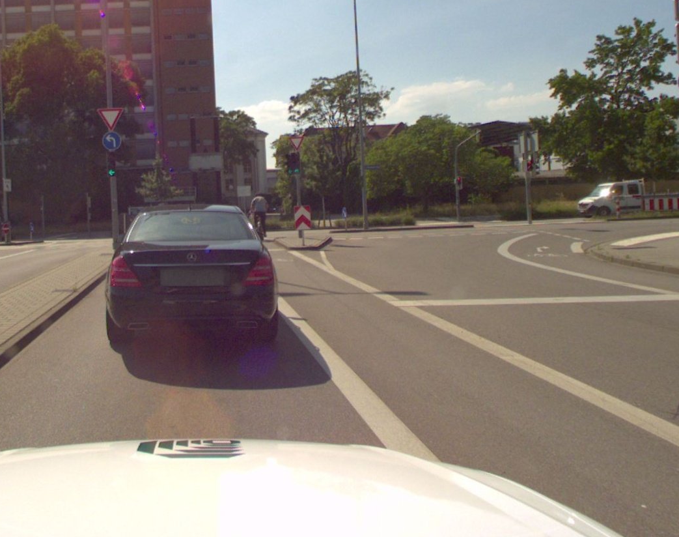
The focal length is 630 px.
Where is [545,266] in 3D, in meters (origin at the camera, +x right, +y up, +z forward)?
(4.19, 0.13, 15.29)

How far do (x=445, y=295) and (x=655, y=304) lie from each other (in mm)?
2676

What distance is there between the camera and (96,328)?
737cm

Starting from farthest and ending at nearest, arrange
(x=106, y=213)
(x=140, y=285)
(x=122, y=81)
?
(x=106, y=213)
(x=122, y=81)
(x=140, y=285)

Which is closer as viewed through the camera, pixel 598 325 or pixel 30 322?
pixel 30 322

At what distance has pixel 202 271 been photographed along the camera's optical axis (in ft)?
19.7

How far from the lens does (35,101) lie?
166ft

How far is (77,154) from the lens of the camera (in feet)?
199

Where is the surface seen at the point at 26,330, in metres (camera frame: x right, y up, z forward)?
(-3.51, -0.72, 6.60)

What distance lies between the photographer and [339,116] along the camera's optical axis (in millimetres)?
77574

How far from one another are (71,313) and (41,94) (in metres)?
51.2

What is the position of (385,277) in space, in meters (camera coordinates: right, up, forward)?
(0.76, -0.16, 13.05)

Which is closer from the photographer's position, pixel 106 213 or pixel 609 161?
pixel 609 161

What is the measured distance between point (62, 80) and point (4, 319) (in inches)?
2089

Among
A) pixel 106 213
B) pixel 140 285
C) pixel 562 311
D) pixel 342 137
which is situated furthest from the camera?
pixel 342 137

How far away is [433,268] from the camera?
15.0 metres

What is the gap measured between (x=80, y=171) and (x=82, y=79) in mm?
8723

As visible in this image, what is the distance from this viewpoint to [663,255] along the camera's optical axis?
16.0m

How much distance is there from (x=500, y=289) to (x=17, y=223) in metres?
66.4

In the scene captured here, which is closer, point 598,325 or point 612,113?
point 598,325

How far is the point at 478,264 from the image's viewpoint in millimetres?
15670

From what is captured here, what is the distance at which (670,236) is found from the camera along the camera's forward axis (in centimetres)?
2072

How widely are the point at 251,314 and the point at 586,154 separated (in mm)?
55095
